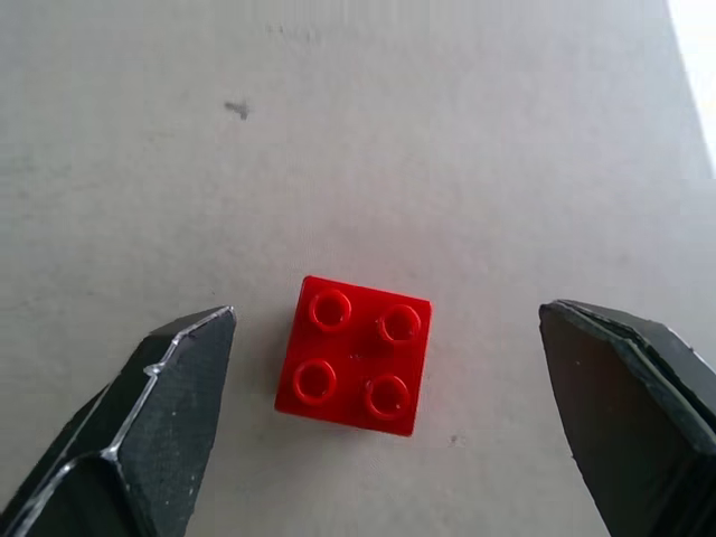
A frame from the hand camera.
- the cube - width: 3 cm.
